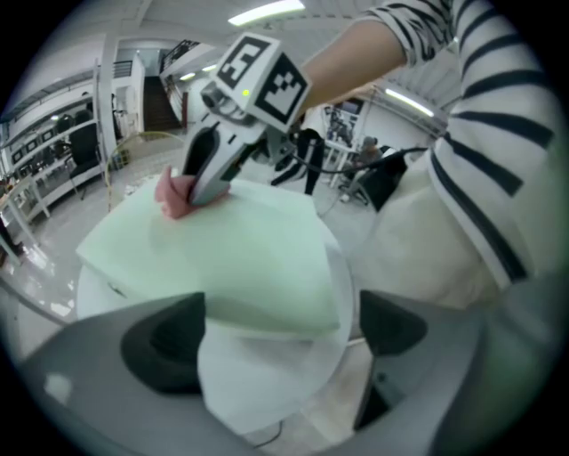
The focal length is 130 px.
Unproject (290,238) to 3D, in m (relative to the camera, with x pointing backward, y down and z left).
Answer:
(-0.165, 0.012, -0.005)

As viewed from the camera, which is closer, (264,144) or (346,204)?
(264,144)

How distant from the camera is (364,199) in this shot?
2363 millimetres

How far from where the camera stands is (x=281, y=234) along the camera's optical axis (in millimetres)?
164

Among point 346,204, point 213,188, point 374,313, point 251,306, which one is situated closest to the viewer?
point 374,313

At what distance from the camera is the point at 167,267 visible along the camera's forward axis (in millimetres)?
99

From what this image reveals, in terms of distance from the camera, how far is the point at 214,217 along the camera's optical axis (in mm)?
155

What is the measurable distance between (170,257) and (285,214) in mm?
153

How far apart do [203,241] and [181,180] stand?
75 millimetres

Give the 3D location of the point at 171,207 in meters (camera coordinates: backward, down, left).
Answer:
(-0.116, -0.022, 0.122)

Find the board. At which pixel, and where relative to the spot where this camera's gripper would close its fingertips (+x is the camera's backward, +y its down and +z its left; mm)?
[232,263], offset (-13, -20, 60)

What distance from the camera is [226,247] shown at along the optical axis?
0.132 m

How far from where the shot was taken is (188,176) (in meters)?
0.132

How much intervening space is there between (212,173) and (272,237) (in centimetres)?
9.7

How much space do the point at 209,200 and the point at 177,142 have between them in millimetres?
3780

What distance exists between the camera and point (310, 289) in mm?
124

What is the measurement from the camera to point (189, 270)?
4.13 inches

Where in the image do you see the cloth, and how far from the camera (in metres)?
[173,199], 0.115 metres

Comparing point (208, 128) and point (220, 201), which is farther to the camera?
point (220, 201)
